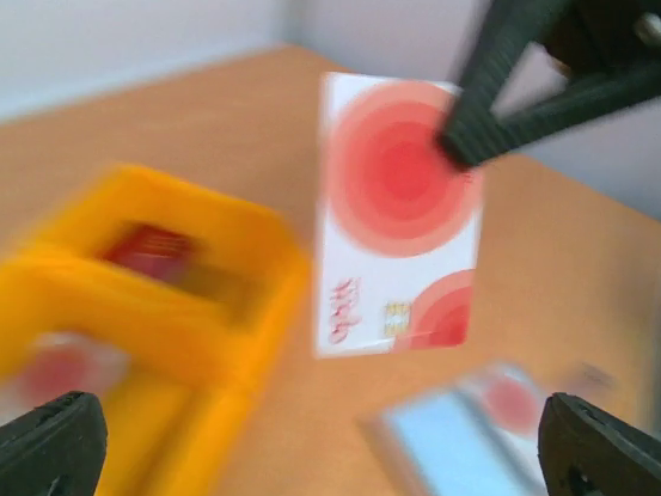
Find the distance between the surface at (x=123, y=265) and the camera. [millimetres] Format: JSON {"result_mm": 372}
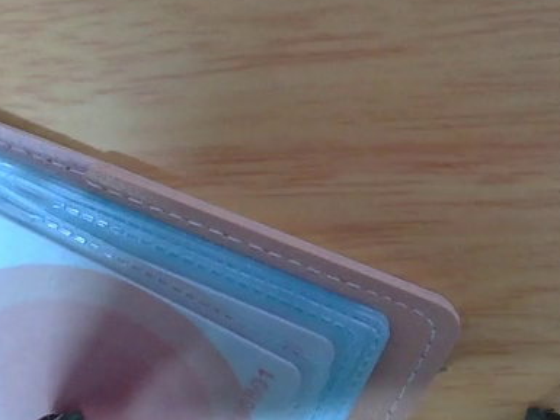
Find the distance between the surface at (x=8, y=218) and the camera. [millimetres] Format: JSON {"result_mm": 85}
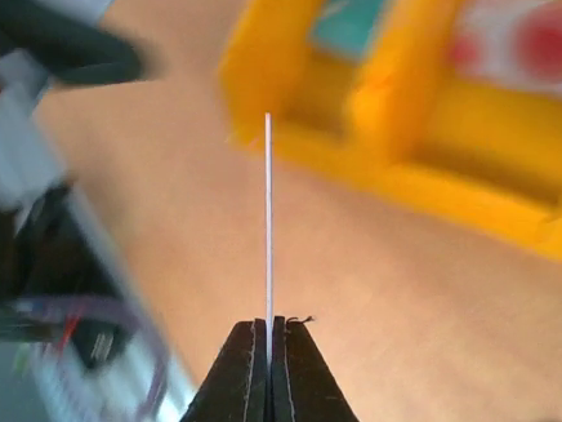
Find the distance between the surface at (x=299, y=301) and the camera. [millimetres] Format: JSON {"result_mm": 369}
